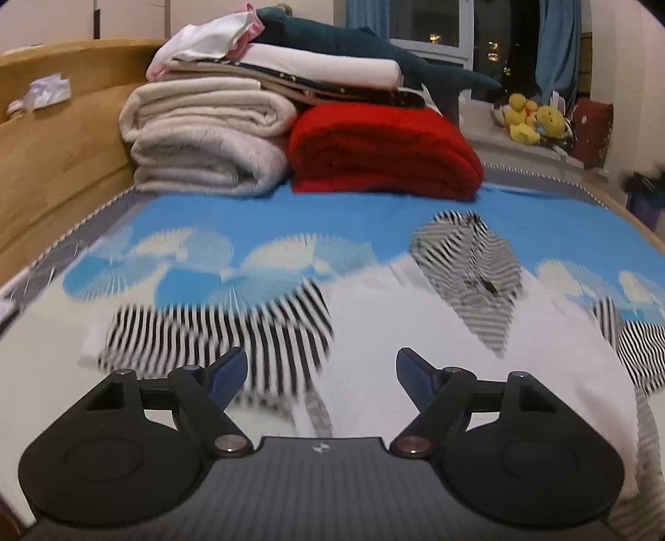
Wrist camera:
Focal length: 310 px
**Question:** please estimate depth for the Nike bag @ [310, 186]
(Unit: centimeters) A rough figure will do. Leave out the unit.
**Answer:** Not in this picture.

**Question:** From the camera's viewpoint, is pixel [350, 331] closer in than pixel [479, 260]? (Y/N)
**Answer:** Y.

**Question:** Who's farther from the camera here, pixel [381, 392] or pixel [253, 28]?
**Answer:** pixel [253, 28]

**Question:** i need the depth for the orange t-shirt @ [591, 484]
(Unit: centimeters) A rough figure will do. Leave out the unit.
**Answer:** No orange t-shirt visible.

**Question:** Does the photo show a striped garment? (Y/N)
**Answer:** Y.

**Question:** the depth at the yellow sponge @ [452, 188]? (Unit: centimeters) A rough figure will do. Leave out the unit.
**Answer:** Can't see any yellow sponge.

